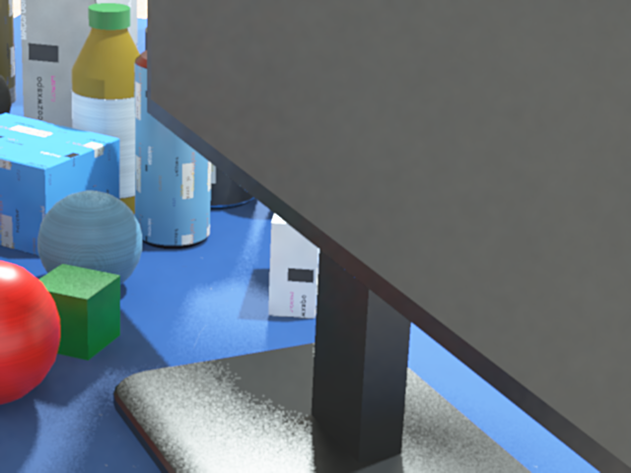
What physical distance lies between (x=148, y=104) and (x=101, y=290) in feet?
0.459

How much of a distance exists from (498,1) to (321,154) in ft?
0.575

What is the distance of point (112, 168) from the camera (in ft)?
3.405

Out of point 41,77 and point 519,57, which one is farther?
point 41,77

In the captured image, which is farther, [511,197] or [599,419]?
[511,197]

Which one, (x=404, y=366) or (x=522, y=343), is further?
(x=404, y=366)

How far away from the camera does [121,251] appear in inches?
35.82

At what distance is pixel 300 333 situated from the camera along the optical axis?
0.897 metres

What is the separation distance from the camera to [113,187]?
1.044 meters

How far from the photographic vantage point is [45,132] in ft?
3.419

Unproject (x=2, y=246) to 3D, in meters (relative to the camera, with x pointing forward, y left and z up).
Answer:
(1.009, 0.218, -0.007)

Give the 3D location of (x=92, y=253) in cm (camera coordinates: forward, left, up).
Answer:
(90.1, 13.9, -1.1)

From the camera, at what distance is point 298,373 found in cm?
82.3

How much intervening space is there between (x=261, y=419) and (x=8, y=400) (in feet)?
0.449

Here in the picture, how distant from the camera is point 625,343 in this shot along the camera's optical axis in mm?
504

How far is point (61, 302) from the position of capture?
84.2 cm

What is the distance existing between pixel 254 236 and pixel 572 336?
536 mm
